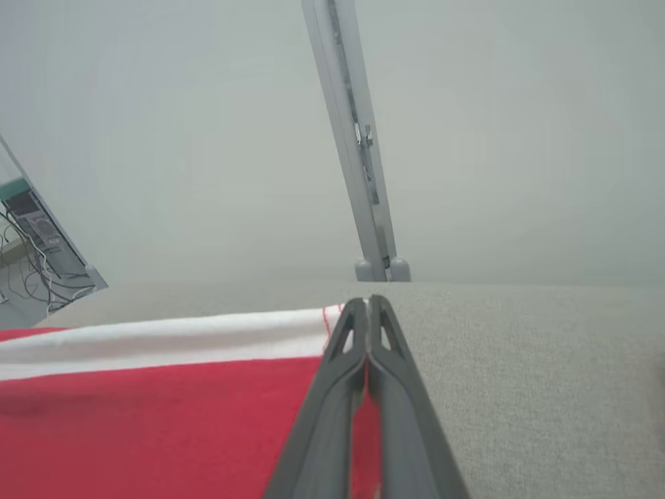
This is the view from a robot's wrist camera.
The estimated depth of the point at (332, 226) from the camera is 72.5 centimeters.
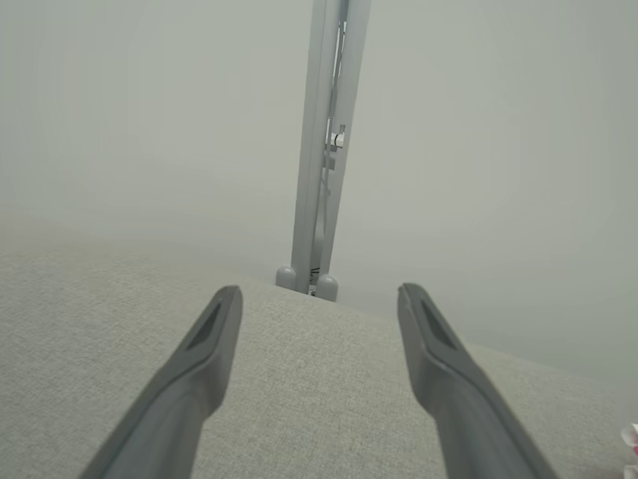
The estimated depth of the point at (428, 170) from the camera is 58.2 centimeters.
